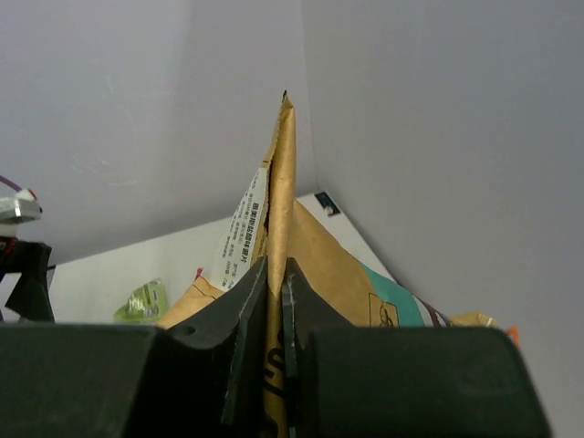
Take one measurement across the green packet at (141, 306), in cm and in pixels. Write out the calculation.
Actual size ≈ 10.1 cm
Endpoints: (116, 319), (165, 295)
Size in pixels = √((165 − 116)² + (319 − 295)²) = 55 px
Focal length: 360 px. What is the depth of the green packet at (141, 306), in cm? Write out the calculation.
Depth = focal length × actual size / size in pixels = 360 × 10.1 / 55 = 66.1 cm
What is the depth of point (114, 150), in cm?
79.4
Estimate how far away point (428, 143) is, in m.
0.492
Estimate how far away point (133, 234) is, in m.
0.927
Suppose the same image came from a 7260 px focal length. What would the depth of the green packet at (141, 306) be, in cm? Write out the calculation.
Depth = focal length × actual size / size in pixels = 7260 × 10.1 / 55 = 1333.2 cm
